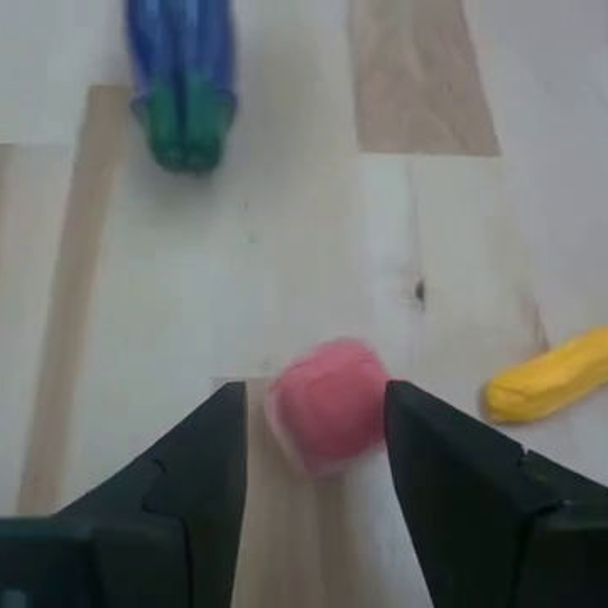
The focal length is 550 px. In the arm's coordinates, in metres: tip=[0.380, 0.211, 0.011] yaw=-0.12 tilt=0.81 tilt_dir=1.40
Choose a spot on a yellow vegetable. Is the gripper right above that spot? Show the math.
Yellow vegetable: pixel (542, 385)
Spot straight below the gripper: (317, 403)
Error right in the image ~ 0.057 m
Error up in the image ~ 0.009 m
Image right, in the arm's axes = (cos(yaw), sin(yaw)) = (cos(-0.12), sin(-0.12)) = (0.993, -0.120)
Image up, in the arm's axes = (-sin(yaw), cos(yaw)) = (0.120, 0.993)
Move = error right * image right + error up * image up = 0.057 * (0.993, -0.120) + 0.009 * (0.120, 0.993) = (0.058, 0.002) m
New position = tip + move = (0.380, 0.211) + (0.058, 0.002) = (0.438, 0.213) m
Distance to move = sqrt(0.058**2 + 0.002**2) = 0.058 m
Lined up (within 0.02 m)? 0.058 >= 0.02, so no
